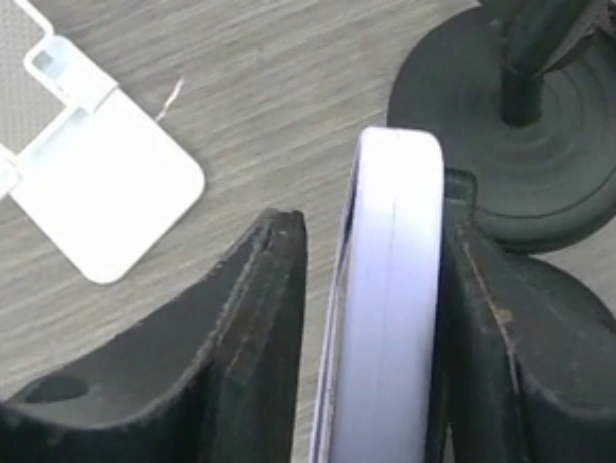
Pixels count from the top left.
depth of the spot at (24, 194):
0.376 metres
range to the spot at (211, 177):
0.372 metres
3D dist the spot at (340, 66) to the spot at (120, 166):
0.106 metres
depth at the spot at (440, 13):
0.369 metres
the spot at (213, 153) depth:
0.374 metres
